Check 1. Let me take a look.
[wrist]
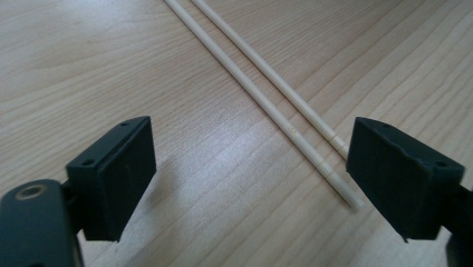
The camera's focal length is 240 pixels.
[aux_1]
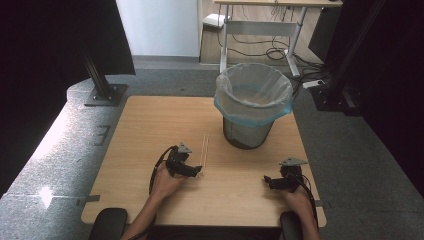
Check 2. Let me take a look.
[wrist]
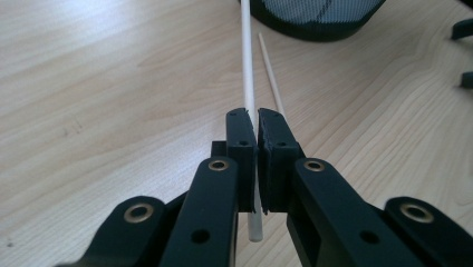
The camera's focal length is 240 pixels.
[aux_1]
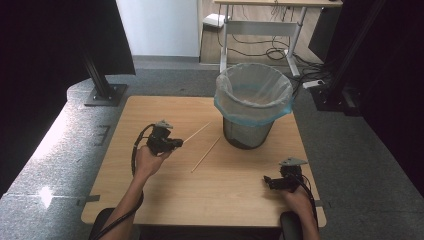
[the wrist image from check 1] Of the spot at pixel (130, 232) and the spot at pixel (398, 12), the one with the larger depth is the spot at pixel (398, 12).
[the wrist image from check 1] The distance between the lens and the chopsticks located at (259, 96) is 13.5 cm.
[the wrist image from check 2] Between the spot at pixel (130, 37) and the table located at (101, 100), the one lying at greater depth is the spot at pixel (130, 37).
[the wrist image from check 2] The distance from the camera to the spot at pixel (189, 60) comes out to 24.2 cm.
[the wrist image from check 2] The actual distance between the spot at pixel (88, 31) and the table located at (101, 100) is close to 8.3 cm.
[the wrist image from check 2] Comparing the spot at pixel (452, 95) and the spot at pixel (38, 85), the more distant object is the spot at pixel (452, 95).
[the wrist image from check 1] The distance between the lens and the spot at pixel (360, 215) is 11.3 cm.
